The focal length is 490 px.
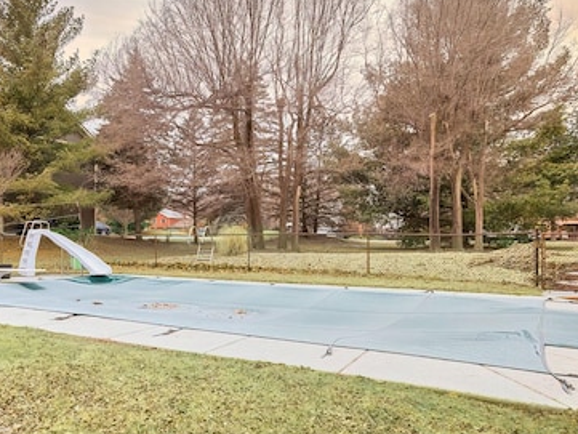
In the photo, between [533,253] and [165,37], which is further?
[165,37]

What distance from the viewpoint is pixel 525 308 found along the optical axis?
6952 mm

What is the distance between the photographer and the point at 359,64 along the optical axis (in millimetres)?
17285

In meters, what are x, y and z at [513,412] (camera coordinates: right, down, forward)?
(1.34, 1.20, 3.23)

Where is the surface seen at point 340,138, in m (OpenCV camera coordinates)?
(1.86, -3.05, 19.81)

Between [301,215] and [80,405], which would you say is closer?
[80,405]

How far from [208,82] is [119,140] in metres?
4.10

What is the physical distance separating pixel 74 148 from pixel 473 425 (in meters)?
17.5

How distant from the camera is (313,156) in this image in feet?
59.7

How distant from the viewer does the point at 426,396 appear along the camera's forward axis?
3401 mm

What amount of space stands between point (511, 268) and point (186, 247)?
11.4 meters

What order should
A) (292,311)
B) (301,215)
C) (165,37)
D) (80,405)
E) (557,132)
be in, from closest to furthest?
(80,405) → (292,311) → (165,37) → (557,132) → (301,215)

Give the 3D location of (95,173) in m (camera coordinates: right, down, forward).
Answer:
(-8.29, -1.86, 19.82)

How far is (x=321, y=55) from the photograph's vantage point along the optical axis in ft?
53.1

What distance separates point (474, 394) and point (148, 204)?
64.7 feet

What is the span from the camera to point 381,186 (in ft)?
74.8

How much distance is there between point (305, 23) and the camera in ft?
52.4

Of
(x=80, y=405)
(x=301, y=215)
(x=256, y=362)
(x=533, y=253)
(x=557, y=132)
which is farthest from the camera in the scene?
(x=301, y=215)

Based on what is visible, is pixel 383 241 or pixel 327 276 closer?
pixel 327 276

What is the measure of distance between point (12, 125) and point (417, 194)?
16.1 meters

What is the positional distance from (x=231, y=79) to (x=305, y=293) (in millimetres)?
9541

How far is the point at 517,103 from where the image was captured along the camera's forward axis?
54.3 feet

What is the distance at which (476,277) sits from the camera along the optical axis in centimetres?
1089
